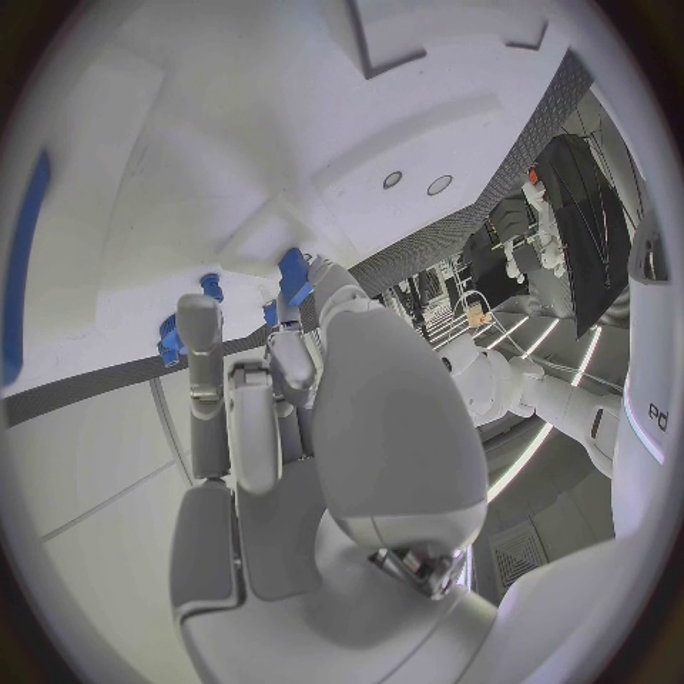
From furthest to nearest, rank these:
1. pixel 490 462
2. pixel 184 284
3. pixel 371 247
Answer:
1. pixel 490 462
2. pixel 371 247
3. pixel 184 284

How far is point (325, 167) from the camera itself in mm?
81

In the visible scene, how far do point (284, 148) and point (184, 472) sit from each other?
131.3cm

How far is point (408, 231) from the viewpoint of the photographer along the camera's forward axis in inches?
7.48

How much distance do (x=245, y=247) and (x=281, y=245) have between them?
0.081 feet

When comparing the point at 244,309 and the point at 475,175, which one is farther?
the point at 244,309

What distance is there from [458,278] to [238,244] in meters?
4.153

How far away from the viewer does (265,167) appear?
2.62 inches

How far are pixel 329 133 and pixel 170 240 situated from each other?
0.279ft

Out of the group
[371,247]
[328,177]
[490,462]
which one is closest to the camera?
[328,177]

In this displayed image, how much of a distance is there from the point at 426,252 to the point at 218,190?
0.395m

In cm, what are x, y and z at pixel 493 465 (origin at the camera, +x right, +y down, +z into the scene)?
(226.4, 140.7, 196.5)

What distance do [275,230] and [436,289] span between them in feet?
9.403

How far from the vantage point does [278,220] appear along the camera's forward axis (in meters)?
0.099

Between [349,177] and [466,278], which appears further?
[466,278]

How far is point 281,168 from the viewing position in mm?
71

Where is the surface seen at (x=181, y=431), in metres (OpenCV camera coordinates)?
(-0.897, 0.418, 0.868)

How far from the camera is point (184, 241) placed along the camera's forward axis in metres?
0.076

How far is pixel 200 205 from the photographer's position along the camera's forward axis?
0.213 feet

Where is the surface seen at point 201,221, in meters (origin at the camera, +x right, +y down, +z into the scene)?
(-0.065, -0.047, 0.073)

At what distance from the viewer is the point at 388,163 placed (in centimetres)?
8.2

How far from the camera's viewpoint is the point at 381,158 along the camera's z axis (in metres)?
0.078

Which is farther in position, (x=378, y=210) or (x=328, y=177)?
(x=378, y=210)
